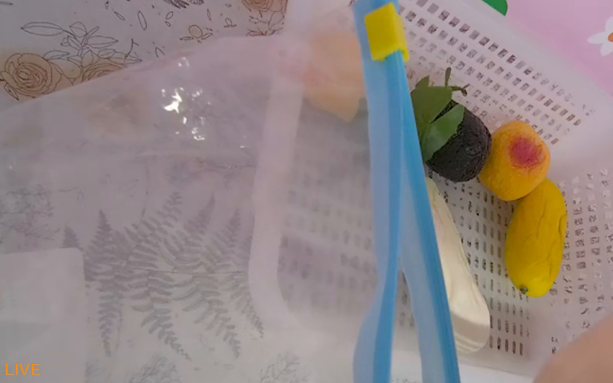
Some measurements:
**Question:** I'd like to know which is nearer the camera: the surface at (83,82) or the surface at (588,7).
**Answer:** surface at (83,82)

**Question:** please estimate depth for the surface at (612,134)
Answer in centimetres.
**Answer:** 44.1

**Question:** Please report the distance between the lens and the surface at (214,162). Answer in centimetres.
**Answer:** 35.8

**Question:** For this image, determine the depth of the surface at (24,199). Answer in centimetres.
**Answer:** 30.4

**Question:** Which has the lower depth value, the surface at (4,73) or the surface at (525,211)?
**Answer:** surface at (4,73)

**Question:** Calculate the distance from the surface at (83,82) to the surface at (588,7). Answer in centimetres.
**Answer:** 53.7

